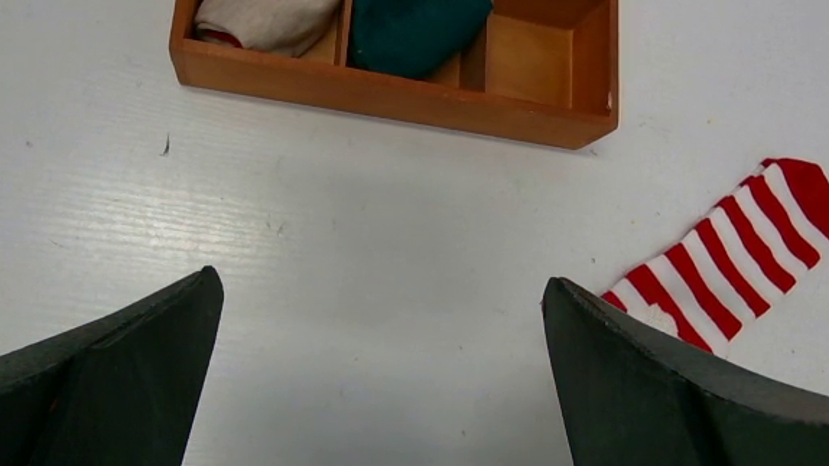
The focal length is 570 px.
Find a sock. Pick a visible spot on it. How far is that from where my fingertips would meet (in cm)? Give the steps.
Where the fingertips would meet: at (381, 287), depth: about 14.9 cm
Sock: at (731, 251), depth: about 41.1 cm
Forward = object depth - fingertip depth = 41.1 - 14.9 = 26.2 cm
Right of the fingertips: about 24.6 cm
Down from the fingertips: about 0.5 cm
Straight-line distance = sqrt(forward^2 + right^2 + down^2) = sqrt(26.2^2 + 24.6^2 + 0.5^2) = 35.9 cm
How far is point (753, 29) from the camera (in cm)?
45.3
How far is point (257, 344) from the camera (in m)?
0.317
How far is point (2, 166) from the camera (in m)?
0.298
